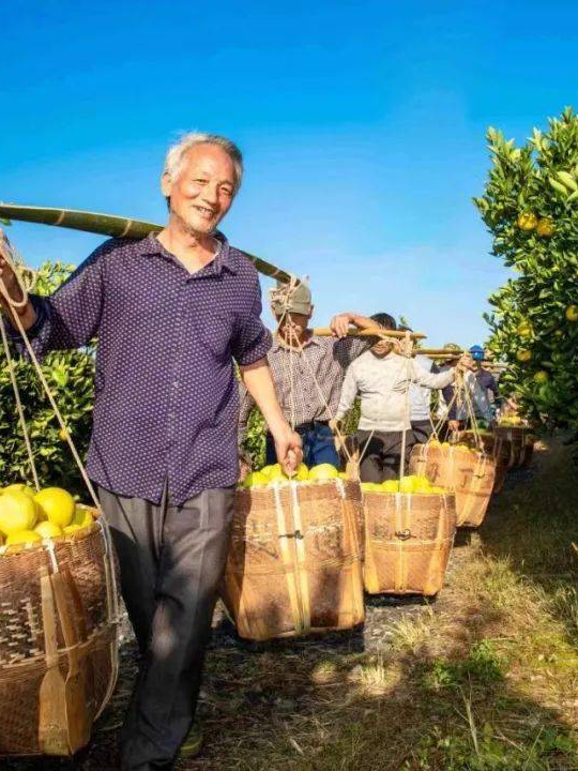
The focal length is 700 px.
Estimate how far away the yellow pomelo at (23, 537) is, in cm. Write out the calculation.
Opposite edges: (5, 540), (40, 536)
Actual size ≈ 11.7 cm
Size in the image = √((40 − 5)² + (540 − 536)²) = 35 px
Distance from the camera = focal length × actual size / size in the image = 700 × 11.7 / 35 = 234.0 cm
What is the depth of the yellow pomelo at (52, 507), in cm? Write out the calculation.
Opposite edges: (34, 499), (74, 499)
Actual size ≈ 14.6 cm
Size in the image = 74 − 34 = 40 px
Distance from the camera = focal length × actual size / size in the image = 700 × 14.6 / 40 = 255.5 cm
